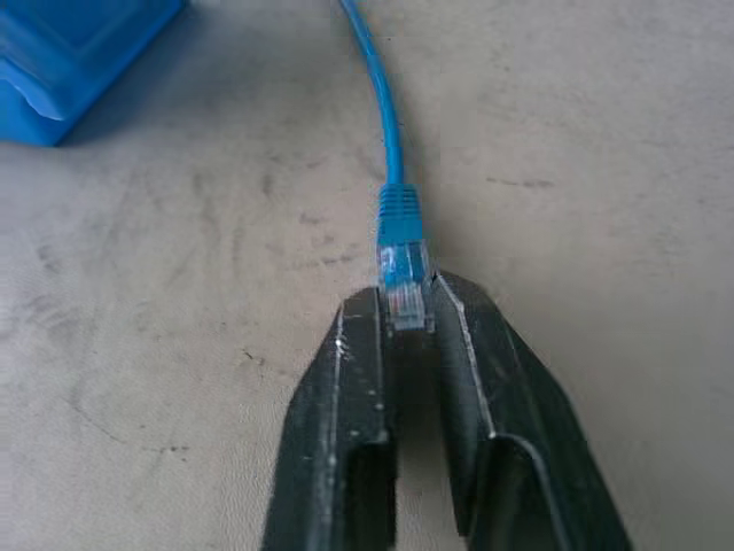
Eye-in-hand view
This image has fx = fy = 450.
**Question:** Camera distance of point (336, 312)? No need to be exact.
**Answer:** About 93 mm from the camera.

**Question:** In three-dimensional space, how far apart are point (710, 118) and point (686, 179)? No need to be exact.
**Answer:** Estimated: 32 mm.

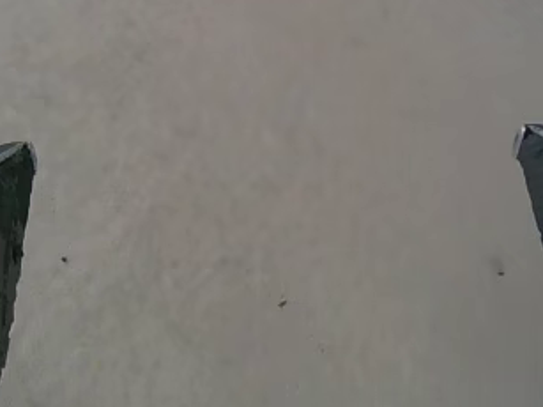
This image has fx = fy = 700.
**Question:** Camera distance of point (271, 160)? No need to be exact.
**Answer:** About 183 mm from the camera.

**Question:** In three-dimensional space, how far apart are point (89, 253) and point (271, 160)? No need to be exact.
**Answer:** Estimated: 55 mm.

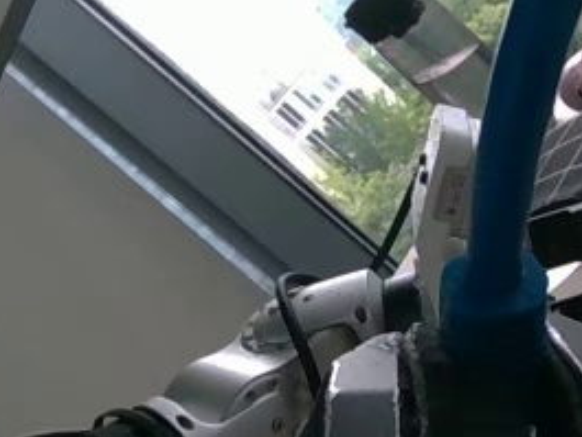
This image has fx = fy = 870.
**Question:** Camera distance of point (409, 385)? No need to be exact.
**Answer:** About 82 mm from the camera.

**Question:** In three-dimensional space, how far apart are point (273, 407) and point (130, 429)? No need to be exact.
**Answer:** Estimated: 57 mm.

